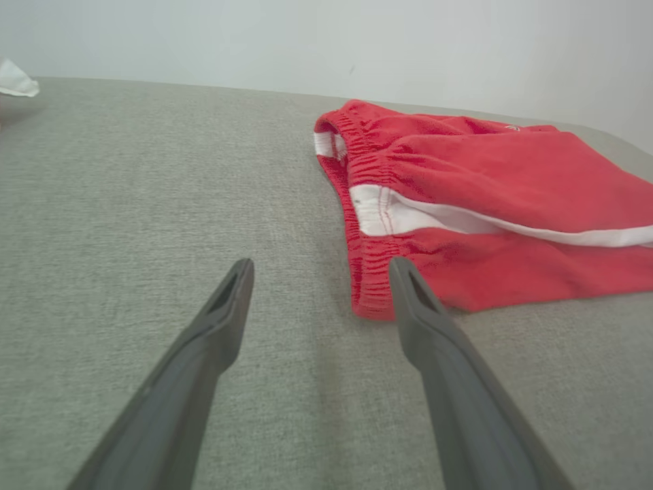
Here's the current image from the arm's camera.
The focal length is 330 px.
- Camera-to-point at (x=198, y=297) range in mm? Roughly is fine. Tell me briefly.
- Close to 165 mm.
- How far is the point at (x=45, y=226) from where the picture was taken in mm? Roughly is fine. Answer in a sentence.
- The point at (x=45, y=226) sits about 178 mm away.
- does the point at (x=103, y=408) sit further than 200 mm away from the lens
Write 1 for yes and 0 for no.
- 0
